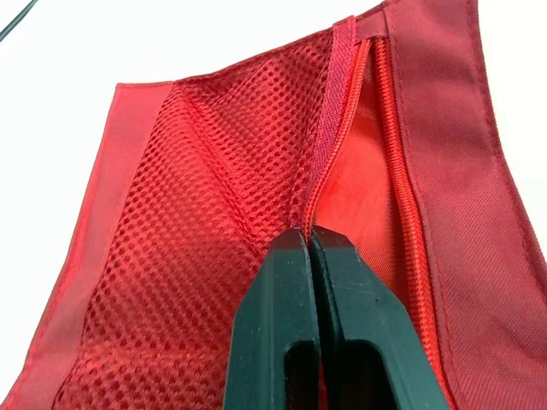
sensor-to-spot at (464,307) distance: 8.6 cm.
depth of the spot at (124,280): 11.7 cm.
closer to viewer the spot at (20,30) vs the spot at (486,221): The spot at (486,221).
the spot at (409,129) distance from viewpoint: 10.9 cm.
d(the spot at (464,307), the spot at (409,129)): 5.7 cm.
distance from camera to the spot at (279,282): 6.6 cm.
